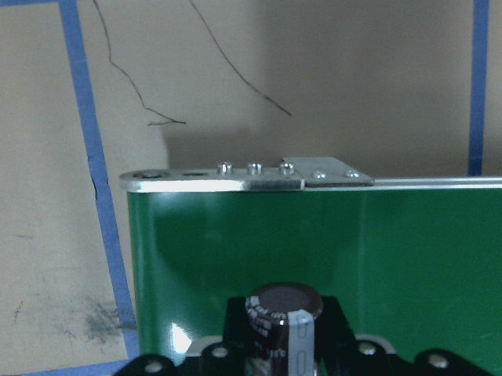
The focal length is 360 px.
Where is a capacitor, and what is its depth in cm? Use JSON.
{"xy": [285, 311], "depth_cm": 12.2}
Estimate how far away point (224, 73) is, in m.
0.22
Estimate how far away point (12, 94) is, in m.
0.21
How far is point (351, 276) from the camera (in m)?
0.18
